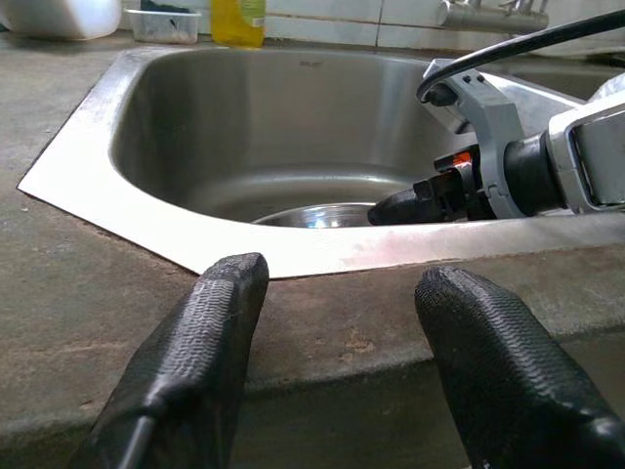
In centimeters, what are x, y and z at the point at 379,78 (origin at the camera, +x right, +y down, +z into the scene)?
(9.4, -22.8, 57.2)

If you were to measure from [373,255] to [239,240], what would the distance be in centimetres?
4.4

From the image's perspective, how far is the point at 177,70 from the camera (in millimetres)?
435

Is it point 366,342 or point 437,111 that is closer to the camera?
point 366,342

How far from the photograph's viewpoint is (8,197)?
141 millimetres

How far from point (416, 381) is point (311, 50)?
0.529m

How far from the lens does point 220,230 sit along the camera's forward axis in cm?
13.2

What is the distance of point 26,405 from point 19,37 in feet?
1.595

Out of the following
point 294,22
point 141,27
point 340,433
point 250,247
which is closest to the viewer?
point 340,433

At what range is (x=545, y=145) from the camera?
0.203 m

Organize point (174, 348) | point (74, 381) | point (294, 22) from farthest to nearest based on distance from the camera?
1. point (294, 22)
2. point (74, 381)
3. point (174, 348)

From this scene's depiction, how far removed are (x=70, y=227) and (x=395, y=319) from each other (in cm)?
10.6

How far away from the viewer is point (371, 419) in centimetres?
10.6

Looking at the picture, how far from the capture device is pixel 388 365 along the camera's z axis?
0.096 metres

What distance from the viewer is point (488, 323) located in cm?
7.0

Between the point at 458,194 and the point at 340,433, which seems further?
the point at 458,194

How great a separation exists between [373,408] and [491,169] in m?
0.167

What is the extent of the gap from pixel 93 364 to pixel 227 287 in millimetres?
38

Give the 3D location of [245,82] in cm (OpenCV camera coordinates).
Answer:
(-9.2, -20.4, 52.6)

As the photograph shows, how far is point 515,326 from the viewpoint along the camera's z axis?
0.067 metres

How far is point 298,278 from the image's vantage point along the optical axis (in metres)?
0.117

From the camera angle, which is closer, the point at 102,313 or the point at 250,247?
the point at 102,313

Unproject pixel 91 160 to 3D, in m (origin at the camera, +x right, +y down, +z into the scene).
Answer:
(-0.094, -0.032, 0.167)
